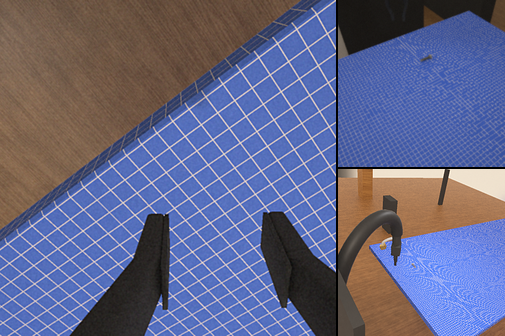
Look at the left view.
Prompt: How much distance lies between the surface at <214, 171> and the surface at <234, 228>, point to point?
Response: approximately 0.037 metres

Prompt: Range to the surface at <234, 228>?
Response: approximately 0.202 metres

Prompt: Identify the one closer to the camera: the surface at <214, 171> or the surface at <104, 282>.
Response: the surface at <214, 171>

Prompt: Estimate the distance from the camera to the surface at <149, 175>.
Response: approximately 0.189 metres

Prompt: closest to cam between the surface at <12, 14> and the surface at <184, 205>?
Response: the surface at <184, 205>

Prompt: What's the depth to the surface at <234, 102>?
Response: approximately 0.172 metres

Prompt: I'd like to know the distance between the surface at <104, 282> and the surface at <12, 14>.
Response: approximately 0.726 metres

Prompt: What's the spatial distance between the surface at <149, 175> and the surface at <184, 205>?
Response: approximately 0.025 metres

